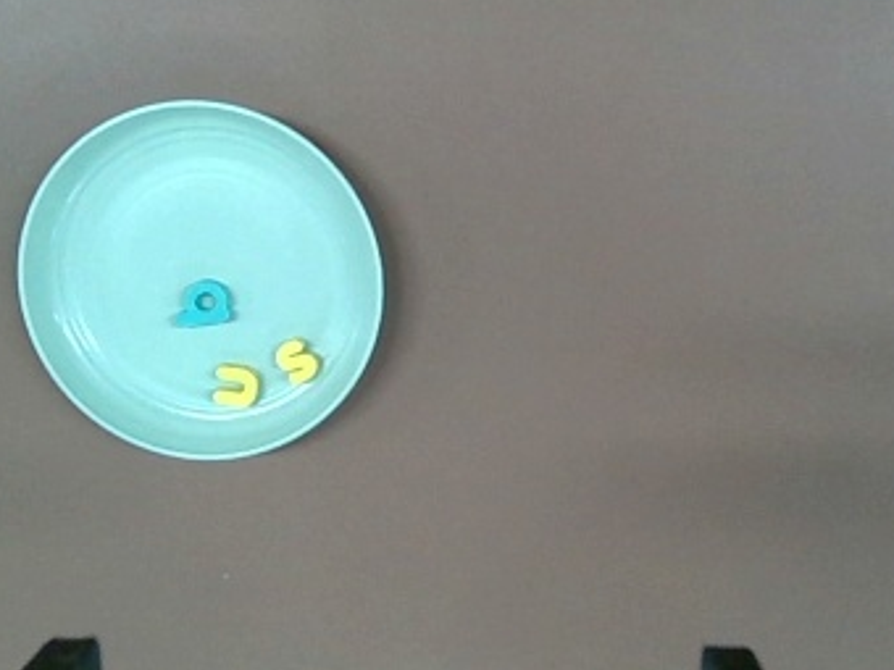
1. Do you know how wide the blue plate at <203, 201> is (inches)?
7.7
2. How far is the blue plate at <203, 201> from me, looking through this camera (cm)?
56.3
